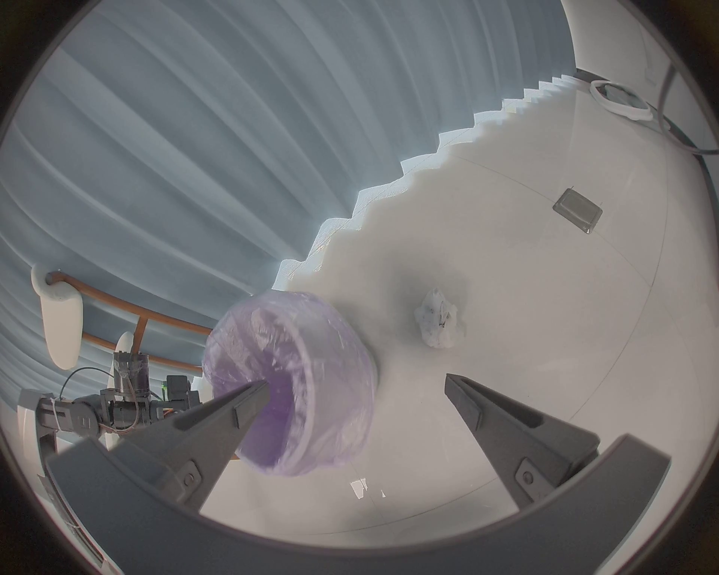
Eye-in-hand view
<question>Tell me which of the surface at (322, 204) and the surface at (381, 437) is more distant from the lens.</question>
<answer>The surface at (322, 204).</answer>
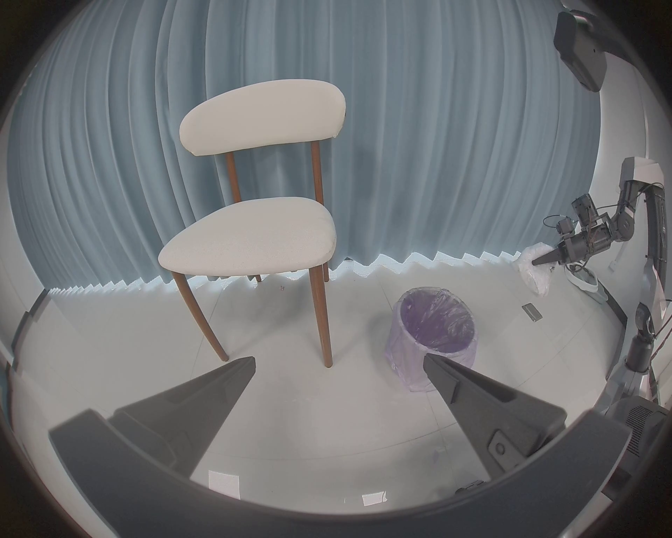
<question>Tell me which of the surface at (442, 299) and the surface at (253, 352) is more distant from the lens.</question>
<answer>The surface at (253, 352).</answer>
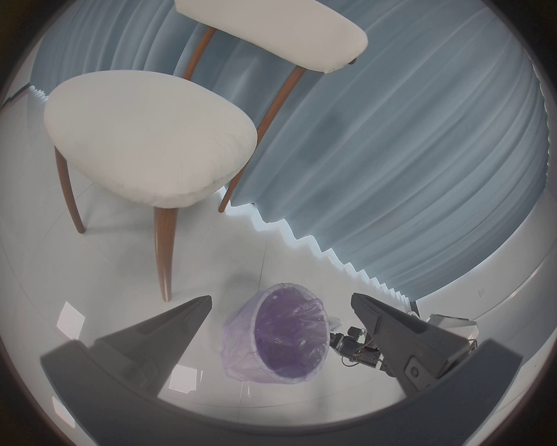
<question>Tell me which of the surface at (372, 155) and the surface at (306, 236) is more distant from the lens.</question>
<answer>The surface at (306, 236).</answer>
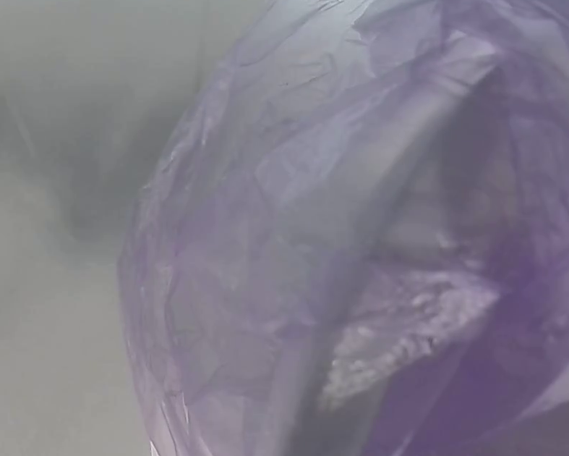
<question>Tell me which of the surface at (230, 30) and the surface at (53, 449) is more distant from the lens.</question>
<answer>The surface at (230, 30).</answer>
